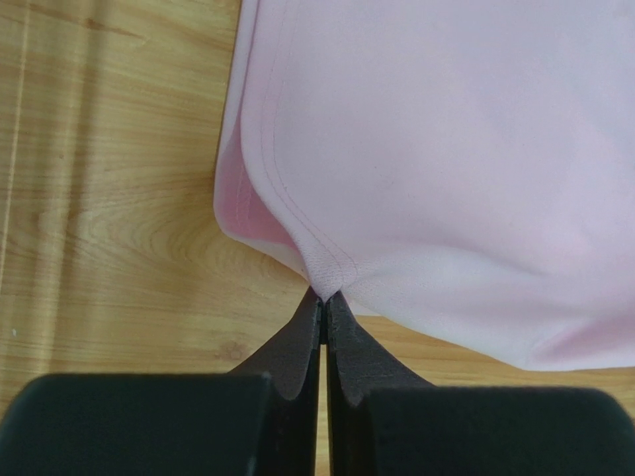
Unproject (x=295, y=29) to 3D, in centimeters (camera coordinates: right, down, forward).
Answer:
(-1.0, -9.8, 20.1)

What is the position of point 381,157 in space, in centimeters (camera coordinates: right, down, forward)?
(3.4, -4.3, 22.8)

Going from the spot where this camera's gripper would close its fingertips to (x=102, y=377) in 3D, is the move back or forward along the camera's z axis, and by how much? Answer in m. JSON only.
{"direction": "back", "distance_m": 0.115}

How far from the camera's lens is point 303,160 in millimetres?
214

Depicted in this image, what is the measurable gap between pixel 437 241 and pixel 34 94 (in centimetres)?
20.4

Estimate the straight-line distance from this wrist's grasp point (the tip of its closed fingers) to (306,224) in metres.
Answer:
0.07

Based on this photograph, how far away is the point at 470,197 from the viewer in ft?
0.83

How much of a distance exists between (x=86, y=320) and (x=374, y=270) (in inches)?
5.35

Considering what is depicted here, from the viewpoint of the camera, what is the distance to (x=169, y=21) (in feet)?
0.60

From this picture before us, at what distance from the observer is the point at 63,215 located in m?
0.18

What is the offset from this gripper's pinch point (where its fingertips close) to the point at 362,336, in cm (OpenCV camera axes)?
(0.8, 0.2, -5.1)

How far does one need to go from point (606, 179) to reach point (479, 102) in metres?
0.12

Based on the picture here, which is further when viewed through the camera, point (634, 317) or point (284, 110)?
point (634, 317)

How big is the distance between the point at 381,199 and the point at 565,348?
18.3cm

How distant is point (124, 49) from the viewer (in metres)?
0.18

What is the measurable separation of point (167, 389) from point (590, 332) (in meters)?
0.35

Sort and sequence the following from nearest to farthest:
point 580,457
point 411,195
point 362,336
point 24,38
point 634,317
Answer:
point 580,457 < point 362,336 < point 24,38 < point 411,195 < point 634,317

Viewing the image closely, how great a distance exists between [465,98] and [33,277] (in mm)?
232

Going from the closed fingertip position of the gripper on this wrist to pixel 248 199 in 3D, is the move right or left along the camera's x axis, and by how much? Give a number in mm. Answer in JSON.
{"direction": "left", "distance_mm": 35}

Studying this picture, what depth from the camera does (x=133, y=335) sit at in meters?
0.20

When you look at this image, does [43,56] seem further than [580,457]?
Yes

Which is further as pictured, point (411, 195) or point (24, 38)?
point (411, 195)

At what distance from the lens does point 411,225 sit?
0.24 m

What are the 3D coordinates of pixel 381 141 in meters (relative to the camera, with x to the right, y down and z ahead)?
(0.034, -0.051, 0.227)

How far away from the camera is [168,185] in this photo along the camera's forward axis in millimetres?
193

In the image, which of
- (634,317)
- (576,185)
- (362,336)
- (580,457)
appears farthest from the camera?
(634,317)

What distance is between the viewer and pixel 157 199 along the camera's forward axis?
0.19 meters
